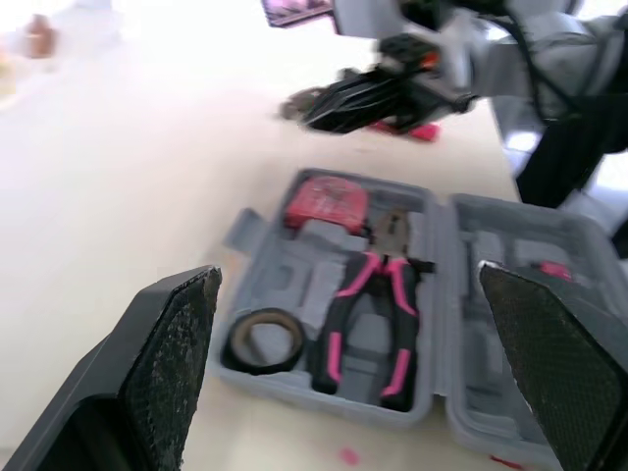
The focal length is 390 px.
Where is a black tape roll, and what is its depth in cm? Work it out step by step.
Position in the image: (273, 316)
Endpoints: (226, 349), (304, 334)
Apparent span = √((304 - 226)² + (349 - 334)²) = 79 px
Actual span ≈ 4.4 cm
Depth = focal length × actual span / apparent span = 390 × 4.4 / 79 = 21.7 cm
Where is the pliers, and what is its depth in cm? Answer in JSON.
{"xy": [383, 262], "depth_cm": 26.2}
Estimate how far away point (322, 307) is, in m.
0.234
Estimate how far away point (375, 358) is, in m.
0.217
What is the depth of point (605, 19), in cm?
27.6
